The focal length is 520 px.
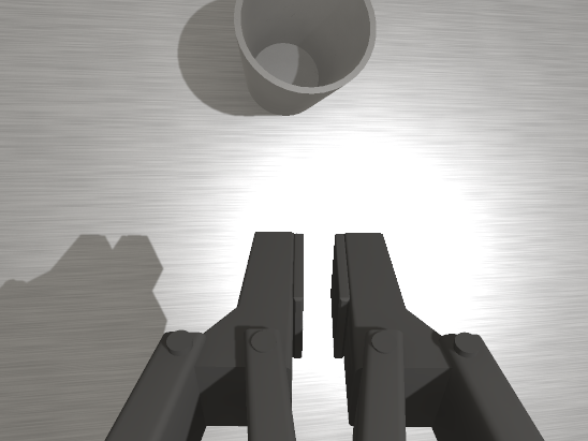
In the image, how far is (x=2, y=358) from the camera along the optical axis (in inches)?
11.12

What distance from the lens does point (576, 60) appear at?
0.346 metres

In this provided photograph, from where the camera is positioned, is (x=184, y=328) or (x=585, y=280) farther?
(x=585, y=280)

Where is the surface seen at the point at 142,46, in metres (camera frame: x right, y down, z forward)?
(-0.088, -0.101, 0.303)

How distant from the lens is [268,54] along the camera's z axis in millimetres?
310

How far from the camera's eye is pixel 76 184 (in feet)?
0.961

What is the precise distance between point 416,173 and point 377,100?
0.052 metres

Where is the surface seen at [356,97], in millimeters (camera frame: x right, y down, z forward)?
(39, -77, 321)

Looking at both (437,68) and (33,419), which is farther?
(437,68)

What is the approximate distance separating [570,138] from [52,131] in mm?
323

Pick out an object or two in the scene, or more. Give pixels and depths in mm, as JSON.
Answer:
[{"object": "cup", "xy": [302, 31], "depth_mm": 297}]

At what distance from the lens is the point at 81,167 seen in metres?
0.294

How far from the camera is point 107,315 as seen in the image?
29.2 cm

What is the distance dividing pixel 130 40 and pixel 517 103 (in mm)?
246

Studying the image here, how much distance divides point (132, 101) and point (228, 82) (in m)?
0.056

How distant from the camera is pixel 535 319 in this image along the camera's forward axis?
0.330 metres

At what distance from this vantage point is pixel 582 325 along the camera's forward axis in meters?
0.335
